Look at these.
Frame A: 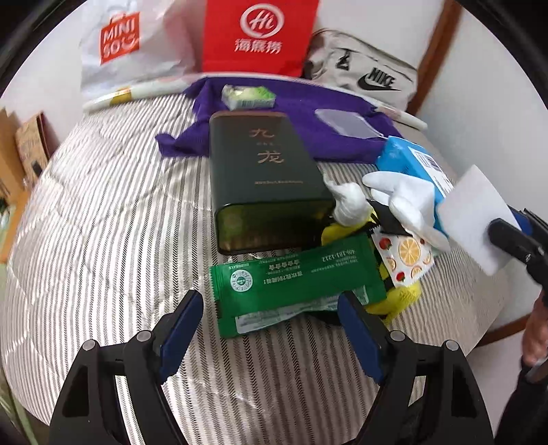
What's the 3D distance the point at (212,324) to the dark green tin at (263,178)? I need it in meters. 0.105
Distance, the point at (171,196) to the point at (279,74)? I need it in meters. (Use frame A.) 0.395
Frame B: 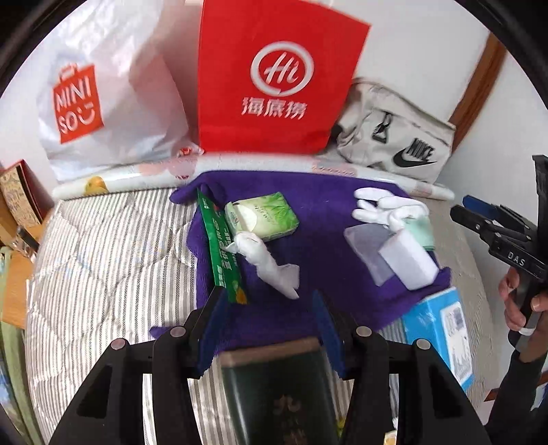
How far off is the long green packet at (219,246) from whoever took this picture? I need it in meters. 0.195
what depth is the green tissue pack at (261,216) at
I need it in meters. 0.234
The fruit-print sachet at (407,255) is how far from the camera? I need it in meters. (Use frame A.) 0.162
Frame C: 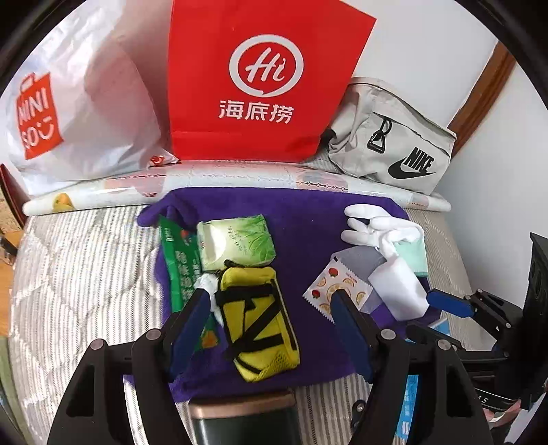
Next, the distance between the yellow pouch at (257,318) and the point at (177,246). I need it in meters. 0.096
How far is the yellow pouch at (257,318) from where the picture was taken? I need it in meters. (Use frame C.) 0.168
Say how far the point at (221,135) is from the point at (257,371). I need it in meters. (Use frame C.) 0.279
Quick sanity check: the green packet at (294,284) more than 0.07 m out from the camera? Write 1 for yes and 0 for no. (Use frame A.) 1
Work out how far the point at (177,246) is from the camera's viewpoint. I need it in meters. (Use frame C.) 0.182
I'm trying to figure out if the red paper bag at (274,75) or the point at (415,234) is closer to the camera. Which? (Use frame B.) red paper bag at (274,75)
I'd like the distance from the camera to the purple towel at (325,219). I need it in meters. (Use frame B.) 0.288
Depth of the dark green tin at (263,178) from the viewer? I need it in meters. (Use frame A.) 0.127
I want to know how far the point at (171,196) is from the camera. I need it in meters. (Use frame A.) 0.186
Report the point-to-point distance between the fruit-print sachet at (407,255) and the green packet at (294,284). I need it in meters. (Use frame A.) 0.110
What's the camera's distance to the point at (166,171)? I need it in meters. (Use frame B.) 0.244
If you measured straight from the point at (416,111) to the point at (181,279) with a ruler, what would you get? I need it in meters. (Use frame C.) 0.435
